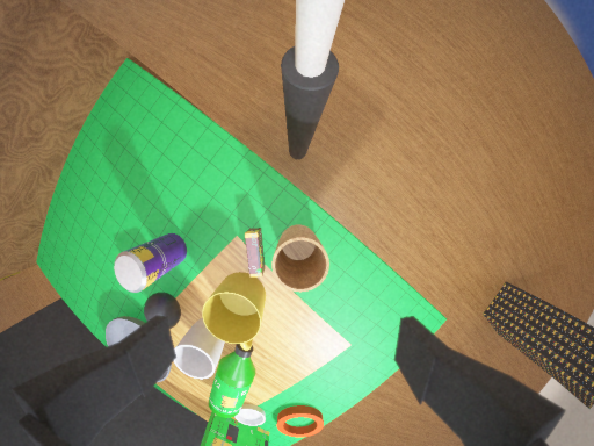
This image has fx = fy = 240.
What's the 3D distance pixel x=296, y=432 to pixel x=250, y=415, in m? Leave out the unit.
0.117
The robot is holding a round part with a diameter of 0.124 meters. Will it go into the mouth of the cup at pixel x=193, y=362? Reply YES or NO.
NO
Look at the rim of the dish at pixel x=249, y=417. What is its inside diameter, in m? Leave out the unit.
0.061
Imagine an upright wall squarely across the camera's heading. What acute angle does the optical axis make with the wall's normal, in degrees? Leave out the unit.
82
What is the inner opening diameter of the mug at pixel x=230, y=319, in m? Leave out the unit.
0.080
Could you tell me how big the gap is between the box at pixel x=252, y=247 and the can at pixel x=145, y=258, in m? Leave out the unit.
0.109
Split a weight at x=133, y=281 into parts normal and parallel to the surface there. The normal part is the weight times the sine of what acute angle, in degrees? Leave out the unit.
89
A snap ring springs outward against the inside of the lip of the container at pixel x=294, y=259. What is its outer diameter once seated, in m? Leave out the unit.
0.057
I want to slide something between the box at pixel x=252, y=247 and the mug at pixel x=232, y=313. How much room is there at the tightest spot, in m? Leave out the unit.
0.011
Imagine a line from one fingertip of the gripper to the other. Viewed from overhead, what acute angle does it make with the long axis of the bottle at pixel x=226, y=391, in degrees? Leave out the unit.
68
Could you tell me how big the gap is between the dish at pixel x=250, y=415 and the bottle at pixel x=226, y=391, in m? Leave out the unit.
0.020
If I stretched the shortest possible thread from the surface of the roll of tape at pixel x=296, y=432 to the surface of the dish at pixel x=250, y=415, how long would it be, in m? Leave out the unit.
0.027
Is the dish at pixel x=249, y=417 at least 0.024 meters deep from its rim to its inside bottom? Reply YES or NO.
NO
